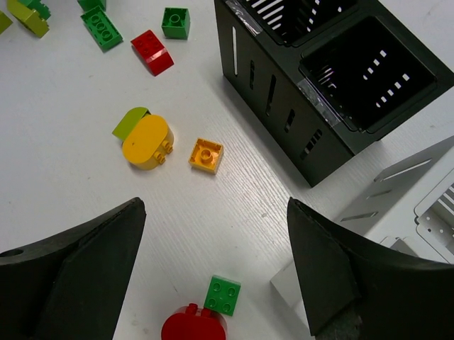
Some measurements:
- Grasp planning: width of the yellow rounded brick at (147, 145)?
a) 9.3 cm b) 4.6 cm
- b
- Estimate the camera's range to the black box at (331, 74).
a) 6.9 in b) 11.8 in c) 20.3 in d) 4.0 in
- b
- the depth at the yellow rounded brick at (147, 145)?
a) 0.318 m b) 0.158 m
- a
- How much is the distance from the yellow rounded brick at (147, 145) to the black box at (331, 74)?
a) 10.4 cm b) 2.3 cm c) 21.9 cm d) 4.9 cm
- c
